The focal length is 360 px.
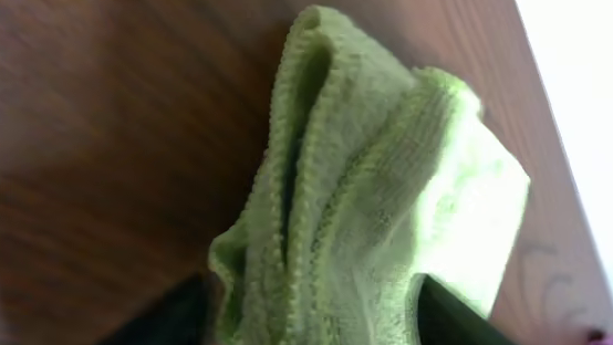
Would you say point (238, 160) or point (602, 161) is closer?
point (238, 160)

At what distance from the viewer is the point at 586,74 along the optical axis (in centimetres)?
25.5

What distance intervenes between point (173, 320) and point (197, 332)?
0.055ft

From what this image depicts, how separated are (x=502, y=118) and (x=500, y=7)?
6.7cm

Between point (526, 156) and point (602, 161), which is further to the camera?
point (602, 161)

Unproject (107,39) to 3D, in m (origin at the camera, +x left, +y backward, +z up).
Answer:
(0.048, -0.085, 0.032)

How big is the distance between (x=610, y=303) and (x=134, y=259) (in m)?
0.731

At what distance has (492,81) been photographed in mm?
209

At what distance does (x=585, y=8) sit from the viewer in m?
0.216

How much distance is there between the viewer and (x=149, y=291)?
102 mm

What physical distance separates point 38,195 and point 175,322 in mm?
44

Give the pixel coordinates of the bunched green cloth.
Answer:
(360, 185)

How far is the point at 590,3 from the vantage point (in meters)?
0.213

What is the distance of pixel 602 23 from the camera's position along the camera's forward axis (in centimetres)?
22.1

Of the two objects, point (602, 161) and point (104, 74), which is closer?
point (104, 74)

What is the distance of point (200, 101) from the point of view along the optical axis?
0.333 ft

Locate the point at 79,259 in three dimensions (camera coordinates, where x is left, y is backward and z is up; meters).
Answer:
(0.057, -0.089, -0.022)

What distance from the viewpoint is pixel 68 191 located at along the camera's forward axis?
3.35 inches
